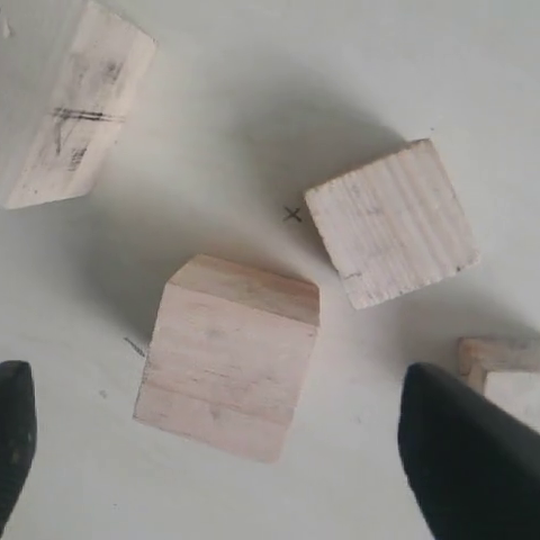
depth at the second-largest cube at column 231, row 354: 8 inches.
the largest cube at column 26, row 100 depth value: 8 inches.
